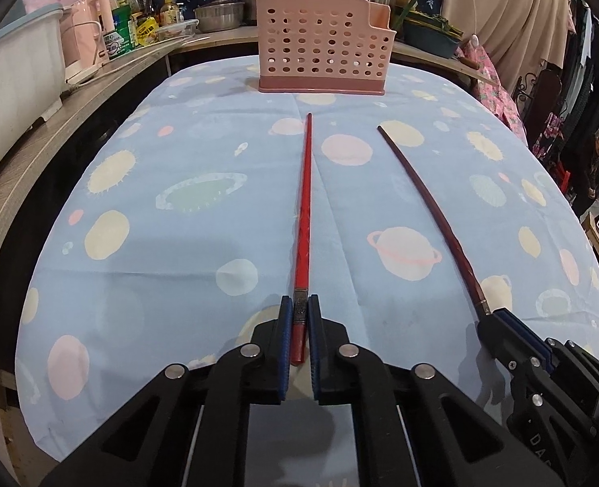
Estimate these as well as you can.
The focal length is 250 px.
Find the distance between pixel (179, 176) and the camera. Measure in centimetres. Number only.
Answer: 18.6
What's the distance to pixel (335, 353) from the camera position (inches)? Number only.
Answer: 3.1
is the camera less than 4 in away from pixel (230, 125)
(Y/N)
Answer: N
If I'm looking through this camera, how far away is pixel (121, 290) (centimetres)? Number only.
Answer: 12.7
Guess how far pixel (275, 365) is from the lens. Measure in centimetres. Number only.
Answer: 7.5
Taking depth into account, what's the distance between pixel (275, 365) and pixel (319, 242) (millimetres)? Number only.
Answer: 91
